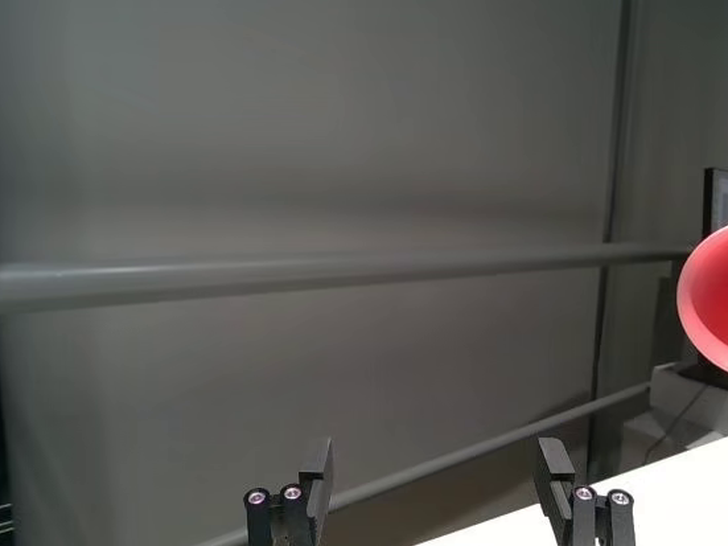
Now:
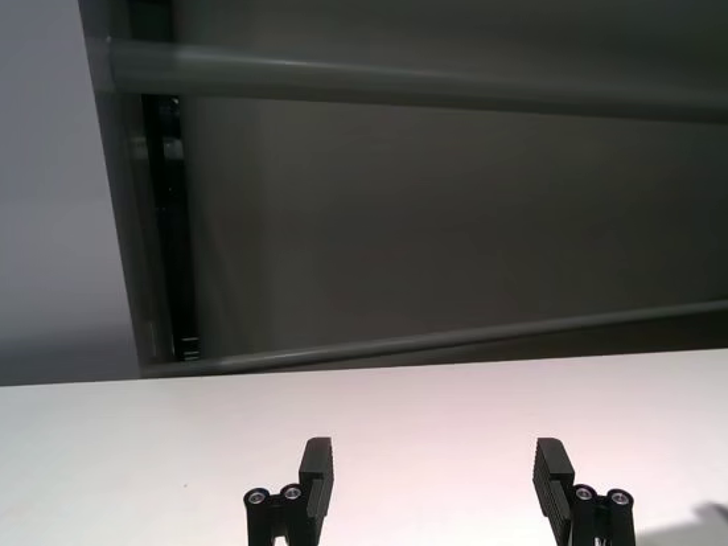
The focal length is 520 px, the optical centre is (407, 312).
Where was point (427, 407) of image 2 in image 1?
out of view
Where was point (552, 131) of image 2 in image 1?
[393, 289]
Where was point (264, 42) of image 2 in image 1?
[95, 241]
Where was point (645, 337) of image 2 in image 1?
[505, 457]
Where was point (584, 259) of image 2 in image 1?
[439, 397]
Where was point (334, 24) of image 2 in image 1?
[171, 217]
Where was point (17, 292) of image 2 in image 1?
out of view
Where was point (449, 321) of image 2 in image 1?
hidden
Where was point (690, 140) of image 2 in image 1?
[508, 280]
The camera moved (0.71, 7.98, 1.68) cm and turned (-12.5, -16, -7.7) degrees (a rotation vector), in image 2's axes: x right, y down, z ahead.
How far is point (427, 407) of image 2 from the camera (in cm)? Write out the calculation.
Match in image 1: out of view, so can't triangulate
Estimated depth ≈ 40.1 cm
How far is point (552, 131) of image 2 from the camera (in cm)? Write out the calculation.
Match in image 1: (393, 289)
Lens distortion: small
Corrected for the turn = (393, 289) rotated by (12.5, 16, 7.7) degrees = (555, 178)
Parallax in y = 178 - 131 = 47 px
Pixels from centre = 178 - 312 = -134 px
Depth = (focal length · move down - pixels from centre · move ahead) / parallax = (520 · 7.98 - (-134) · 1.68) / 47 = (4149.6 - (-225.12)) / 47 = 4374.72 / 47 = 93.1 cm
